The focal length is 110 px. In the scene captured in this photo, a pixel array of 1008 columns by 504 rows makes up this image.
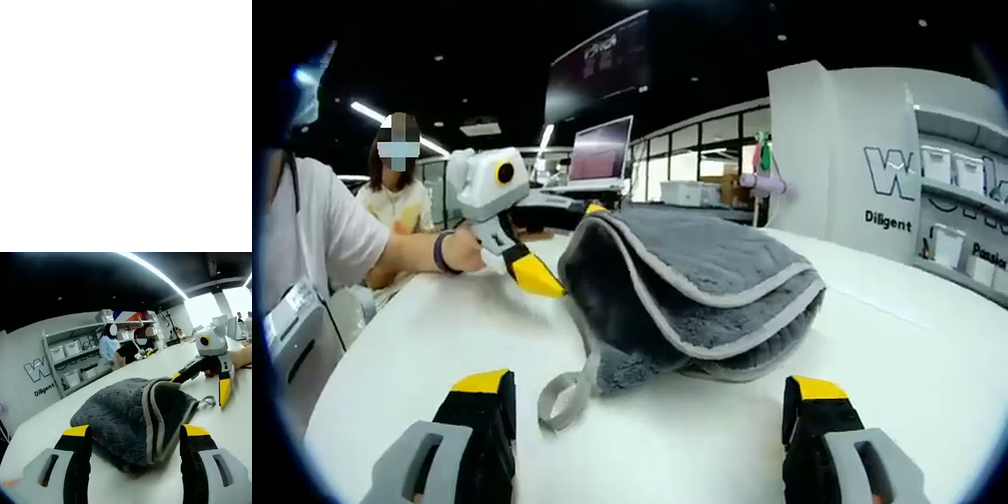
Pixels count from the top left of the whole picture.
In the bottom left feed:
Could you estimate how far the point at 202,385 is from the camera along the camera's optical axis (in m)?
0.226

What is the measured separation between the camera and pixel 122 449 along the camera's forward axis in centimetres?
9.3

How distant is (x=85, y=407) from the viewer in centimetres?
16.7

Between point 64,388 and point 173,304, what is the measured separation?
20.066 feet

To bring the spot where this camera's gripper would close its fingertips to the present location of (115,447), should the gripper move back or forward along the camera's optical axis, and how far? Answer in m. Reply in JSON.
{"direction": "back", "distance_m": 0.028}

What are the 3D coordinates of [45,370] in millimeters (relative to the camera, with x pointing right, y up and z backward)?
(-1837, 159, -2042)

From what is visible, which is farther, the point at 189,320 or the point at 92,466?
the point at 189,320

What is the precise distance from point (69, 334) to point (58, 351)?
0.612 m

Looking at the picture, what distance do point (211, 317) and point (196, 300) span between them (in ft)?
3.836

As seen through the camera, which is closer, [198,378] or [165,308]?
[198,378]

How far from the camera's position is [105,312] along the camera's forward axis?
8.621ft

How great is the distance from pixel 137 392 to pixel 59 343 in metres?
2.836

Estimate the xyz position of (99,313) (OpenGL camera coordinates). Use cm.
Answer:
(-76.9, 179.1, -266.4)

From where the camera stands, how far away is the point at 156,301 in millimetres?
4130

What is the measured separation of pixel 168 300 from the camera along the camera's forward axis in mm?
4379

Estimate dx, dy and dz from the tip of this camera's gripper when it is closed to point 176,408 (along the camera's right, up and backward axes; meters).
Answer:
(0.069, 0.004, -0.028)

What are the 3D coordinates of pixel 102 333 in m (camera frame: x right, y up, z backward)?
(-0.736, 1.373, -3.187)

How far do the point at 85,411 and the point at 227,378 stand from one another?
0.242 m

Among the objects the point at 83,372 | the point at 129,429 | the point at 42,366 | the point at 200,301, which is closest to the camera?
the point at 129,429

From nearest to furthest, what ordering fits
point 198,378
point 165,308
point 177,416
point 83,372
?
1. point 177,416
2. point 198,378
3. point 83,372
4. point 165,308

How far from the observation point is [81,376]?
2660 mm

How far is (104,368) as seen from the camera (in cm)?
251.6

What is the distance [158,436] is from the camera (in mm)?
90

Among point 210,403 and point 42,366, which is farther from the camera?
point 42,366

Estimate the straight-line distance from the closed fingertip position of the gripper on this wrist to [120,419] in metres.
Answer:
0.015

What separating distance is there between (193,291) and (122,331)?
444.7 cm

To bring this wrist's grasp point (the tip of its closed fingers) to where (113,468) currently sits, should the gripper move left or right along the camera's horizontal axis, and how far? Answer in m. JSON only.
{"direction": "left", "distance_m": 0.028}
